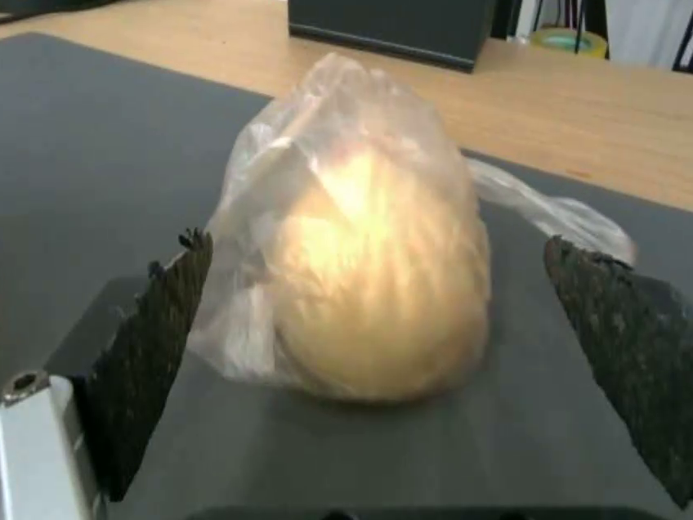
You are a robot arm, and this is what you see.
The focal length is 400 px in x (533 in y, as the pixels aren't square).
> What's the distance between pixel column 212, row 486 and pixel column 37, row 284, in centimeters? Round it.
12
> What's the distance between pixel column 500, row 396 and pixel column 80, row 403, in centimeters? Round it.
13
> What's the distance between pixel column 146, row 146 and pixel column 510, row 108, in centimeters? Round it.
28
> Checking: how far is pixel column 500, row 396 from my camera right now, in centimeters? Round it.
15
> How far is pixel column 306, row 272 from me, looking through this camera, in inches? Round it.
5
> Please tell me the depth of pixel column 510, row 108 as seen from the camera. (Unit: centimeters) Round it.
33
